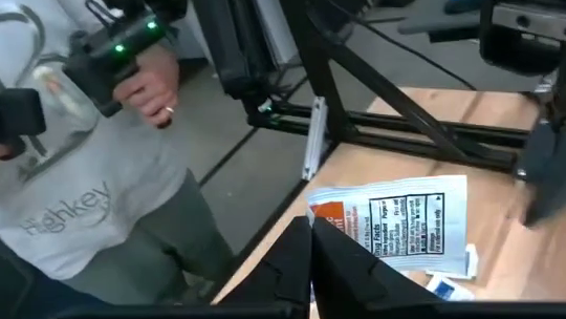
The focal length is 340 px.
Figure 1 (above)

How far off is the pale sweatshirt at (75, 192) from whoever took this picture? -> 25.4 in from the camera.
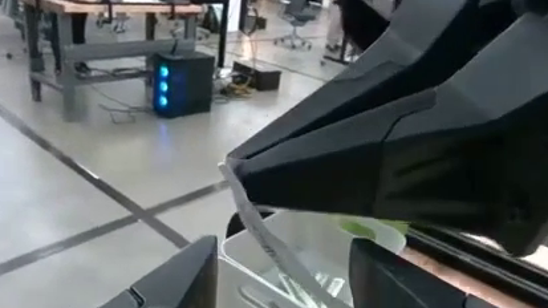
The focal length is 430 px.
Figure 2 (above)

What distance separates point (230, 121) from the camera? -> Around 148.6 in.
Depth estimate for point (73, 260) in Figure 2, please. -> Close to 69.2 in.
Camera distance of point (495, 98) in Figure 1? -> Roughly 24.0 in.
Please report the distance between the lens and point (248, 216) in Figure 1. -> About 77.3 in from the camera.
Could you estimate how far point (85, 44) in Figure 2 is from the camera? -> Looks like 129.8 in.
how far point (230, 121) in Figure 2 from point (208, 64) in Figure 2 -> Just about 20.2 in.
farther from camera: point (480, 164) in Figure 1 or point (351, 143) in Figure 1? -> My answer is point (351, 143) in Figure 1.
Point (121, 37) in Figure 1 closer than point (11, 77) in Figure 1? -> Yes
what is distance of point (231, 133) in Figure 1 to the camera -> 109.4 in, roughly.
